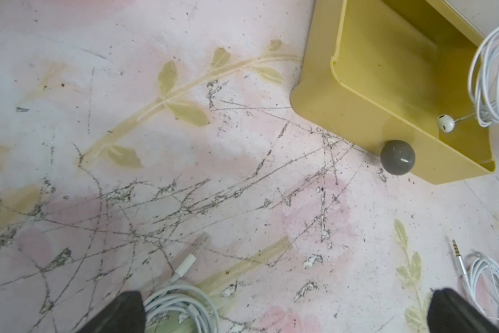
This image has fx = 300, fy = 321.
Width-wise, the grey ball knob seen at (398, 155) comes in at 3 centimeters.
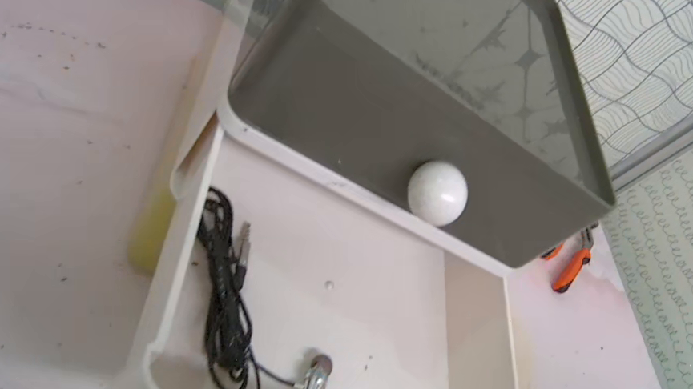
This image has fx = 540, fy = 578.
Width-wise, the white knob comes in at 3 centimeters.
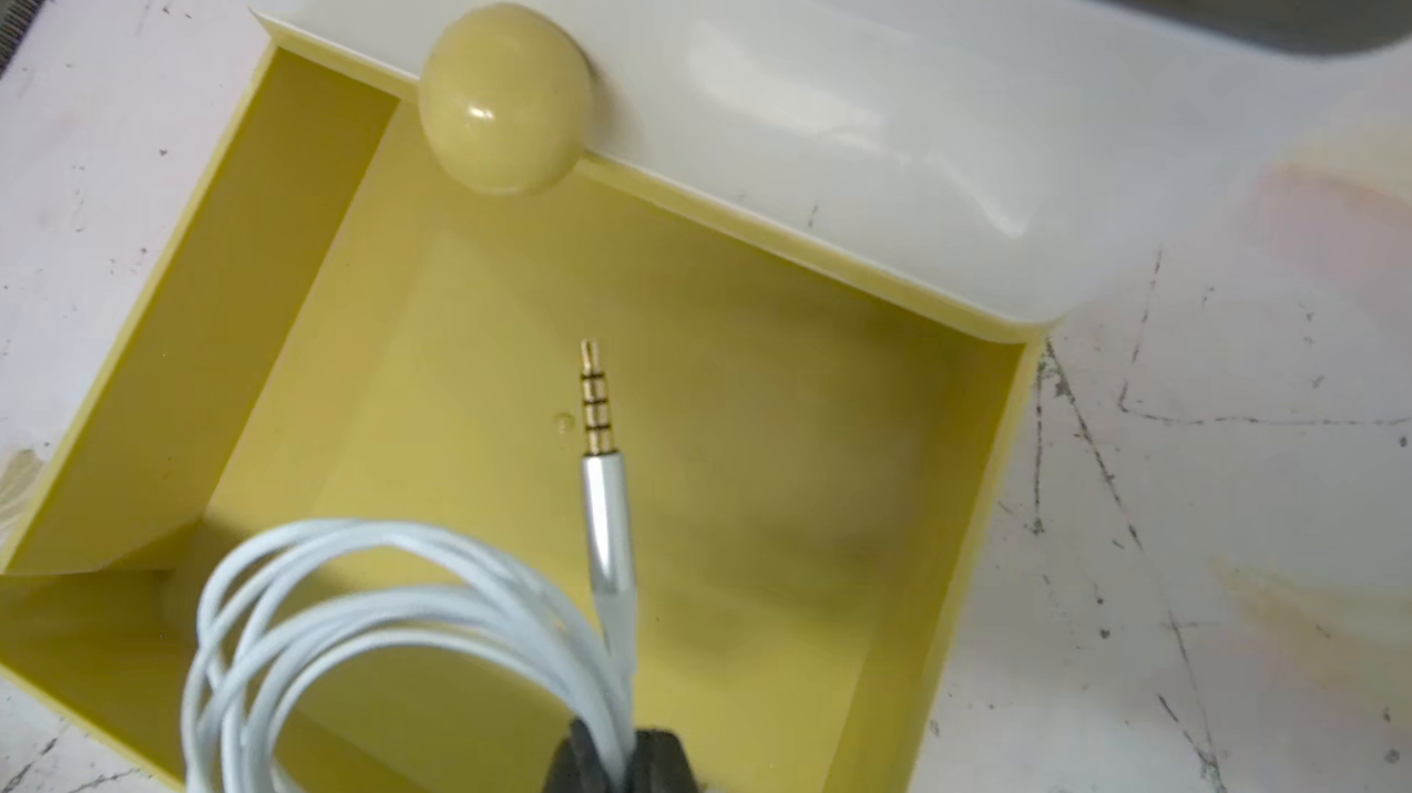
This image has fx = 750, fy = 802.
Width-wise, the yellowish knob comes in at 3 centimeters.
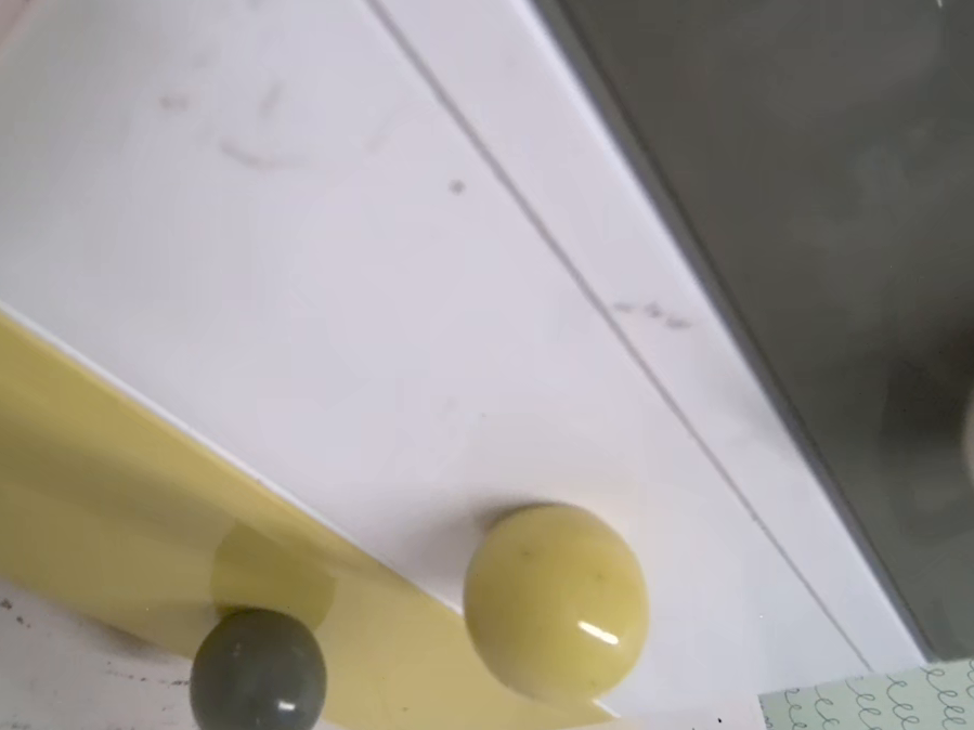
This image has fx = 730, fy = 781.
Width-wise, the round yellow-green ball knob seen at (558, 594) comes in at 3 centimeters.
